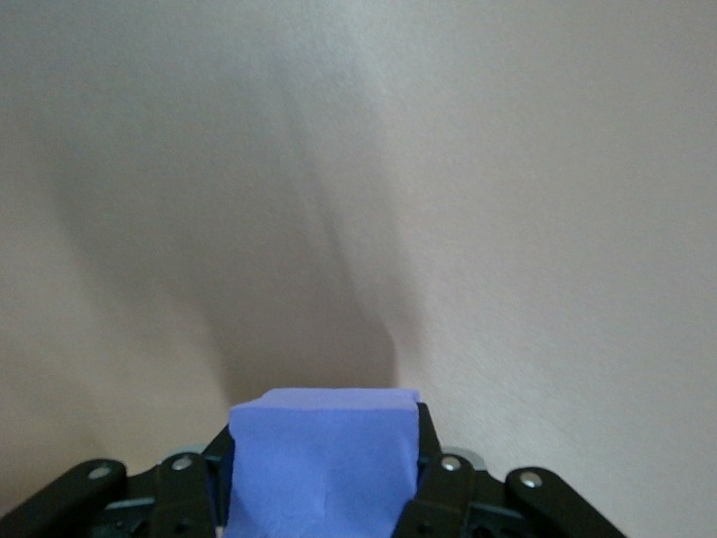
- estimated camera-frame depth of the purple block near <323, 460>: 12 cm
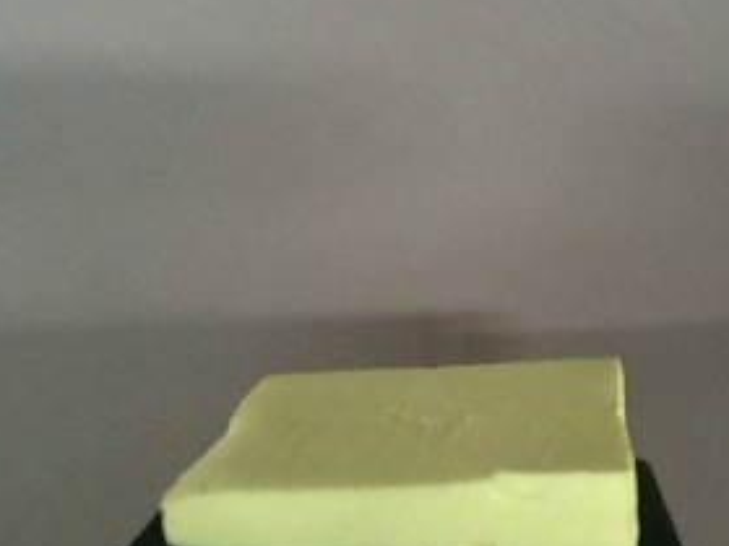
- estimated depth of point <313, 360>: 24 cm
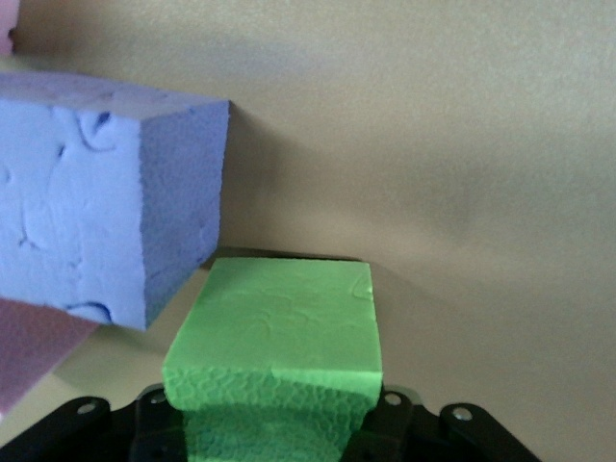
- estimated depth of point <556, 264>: 14 cm
